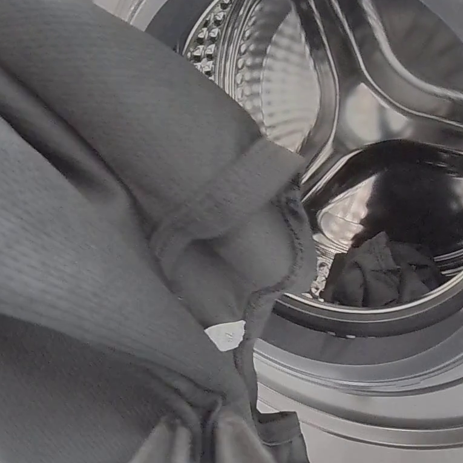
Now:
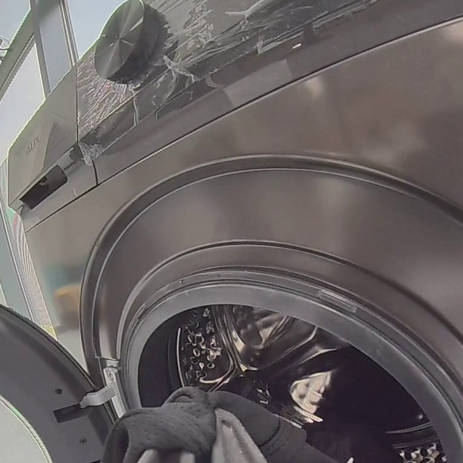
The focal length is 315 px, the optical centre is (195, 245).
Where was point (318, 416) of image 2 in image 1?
[352, 246]
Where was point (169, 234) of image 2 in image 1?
out of view
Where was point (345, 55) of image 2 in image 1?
out of view
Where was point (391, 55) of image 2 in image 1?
out of view
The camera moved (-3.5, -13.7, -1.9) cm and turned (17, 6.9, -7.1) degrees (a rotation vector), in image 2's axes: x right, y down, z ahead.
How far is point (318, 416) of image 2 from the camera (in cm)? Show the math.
Match in image 1: (352, 246)
Lens distortion: too large to triangulate
Estimated depth ≈ 51.8 cm
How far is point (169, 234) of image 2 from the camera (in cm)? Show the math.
Match in image 1: out of view, so can't triangulate
Estimated depth ≈ 23.2 cm
